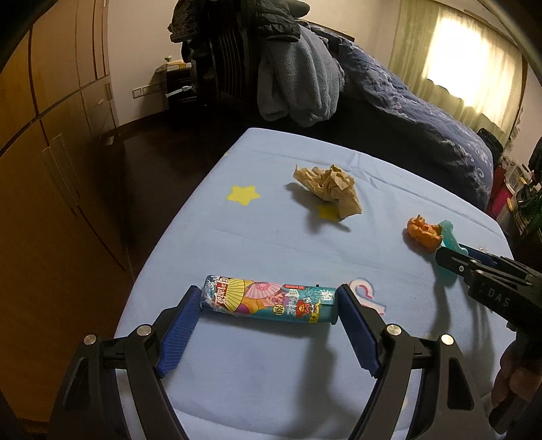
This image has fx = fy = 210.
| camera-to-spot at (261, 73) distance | 17.3 in |
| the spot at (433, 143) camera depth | 16.9 in |
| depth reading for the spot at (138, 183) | 36.3 in |
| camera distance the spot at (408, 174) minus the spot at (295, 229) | 3.8 in |
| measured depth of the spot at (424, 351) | 2.2 in |
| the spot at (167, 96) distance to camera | 43.3 in |
